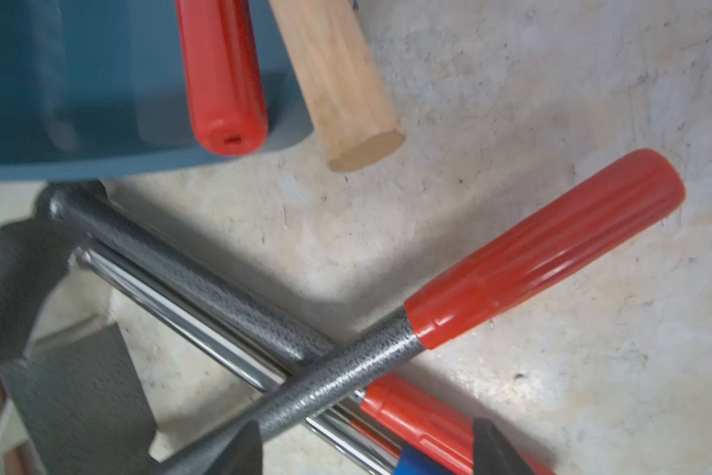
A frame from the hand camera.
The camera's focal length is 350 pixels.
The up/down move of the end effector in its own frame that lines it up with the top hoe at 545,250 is 2.4 centimeters up.
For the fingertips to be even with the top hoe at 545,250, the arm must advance 5.0 centimeters.
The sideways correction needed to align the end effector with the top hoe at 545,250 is 6.4 centimeters to the right.
